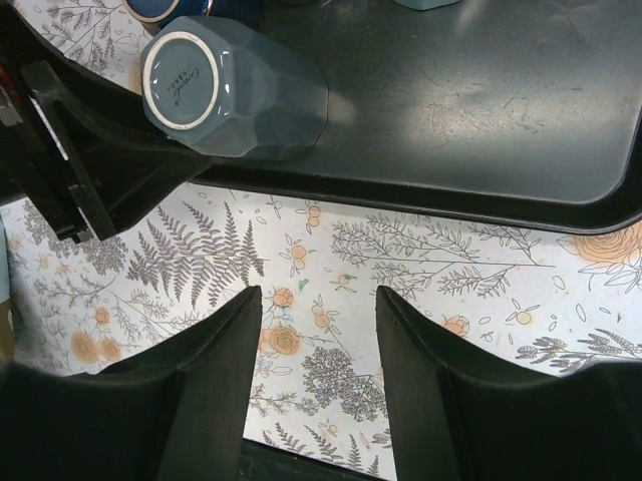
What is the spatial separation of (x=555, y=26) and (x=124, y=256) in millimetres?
395

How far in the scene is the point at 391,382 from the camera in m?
0.117

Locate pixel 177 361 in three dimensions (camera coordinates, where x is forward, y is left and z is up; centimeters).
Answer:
(8.1, 3.0, -2.4)

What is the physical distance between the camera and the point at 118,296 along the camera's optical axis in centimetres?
40.4

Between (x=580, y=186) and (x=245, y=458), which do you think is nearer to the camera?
(x=580, y=186)

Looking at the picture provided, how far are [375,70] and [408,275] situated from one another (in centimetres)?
14.8

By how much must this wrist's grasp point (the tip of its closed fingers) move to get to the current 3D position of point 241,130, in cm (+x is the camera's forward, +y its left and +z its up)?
(6.8, 4.3, 8.2)

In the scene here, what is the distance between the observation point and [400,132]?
27.3 centimetres

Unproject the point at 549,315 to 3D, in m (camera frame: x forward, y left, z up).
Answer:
(0.267, -0.156, -0.048)

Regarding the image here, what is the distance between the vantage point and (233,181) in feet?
0.999

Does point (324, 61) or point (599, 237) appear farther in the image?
point (324, 61)

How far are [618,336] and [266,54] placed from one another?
0.283 m

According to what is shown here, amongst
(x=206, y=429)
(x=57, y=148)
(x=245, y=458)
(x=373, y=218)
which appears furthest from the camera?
(x=245, y=458)

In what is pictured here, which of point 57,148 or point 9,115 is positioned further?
point 57,148

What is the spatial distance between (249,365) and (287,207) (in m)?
0.203

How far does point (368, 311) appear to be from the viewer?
313 mm

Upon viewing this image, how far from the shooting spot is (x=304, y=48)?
0.933ft

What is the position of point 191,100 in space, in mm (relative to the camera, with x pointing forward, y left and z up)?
(198, 66, 73)

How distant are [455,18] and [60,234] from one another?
267mm

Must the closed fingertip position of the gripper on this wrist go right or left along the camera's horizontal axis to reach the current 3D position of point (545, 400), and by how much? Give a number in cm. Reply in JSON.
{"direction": "right", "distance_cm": 2.6}

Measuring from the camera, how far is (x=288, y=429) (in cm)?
36.6

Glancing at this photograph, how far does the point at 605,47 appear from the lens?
0.225 metres

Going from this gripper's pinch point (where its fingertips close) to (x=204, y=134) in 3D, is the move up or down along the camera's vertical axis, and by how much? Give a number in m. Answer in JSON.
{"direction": "up", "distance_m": 0.077}

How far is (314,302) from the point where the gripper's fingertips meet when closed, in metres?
0.180

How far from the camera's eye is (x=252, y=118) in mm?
216

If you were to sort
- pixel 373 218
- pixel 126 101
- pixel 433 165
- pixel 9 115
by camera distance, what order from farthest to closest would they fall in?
pixel 373 218 → pixel 433 165 → pixel 126 101 → pixel 9 115

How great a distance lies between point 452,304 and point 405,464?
205 mm
